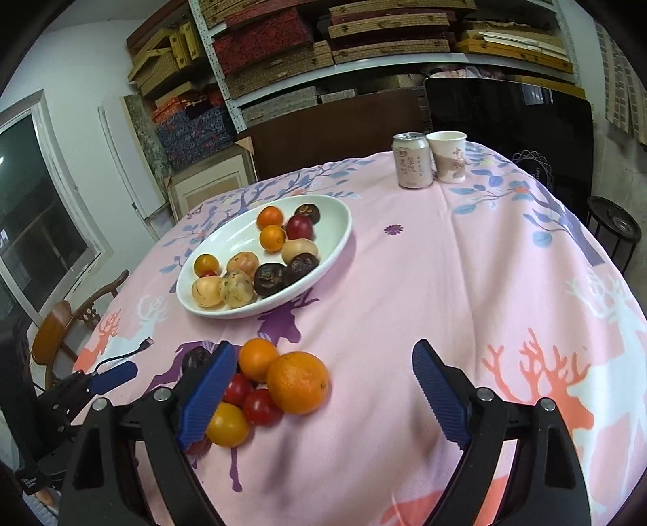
between the point at x=271, y=93 and the paper cup near x=448, y=155 which is further from camera
=> The point at x=271, y=93
How far back from the lens is the white plate near x=335, y=218? (Unit: inches)
=> About 13.1 inches
How far off is the drink can near x=412, y=160 from whoever took this picture? (Unit: inches)
=> About 13.9 inches
What's the z-distance of the point at x=379, y=449 from the camera? (Unit: inches)
=> About 5.4 inches
What's the camera depth reading for the point at x=288, y=370? (Unit: inches)
=> About 6.3 inches
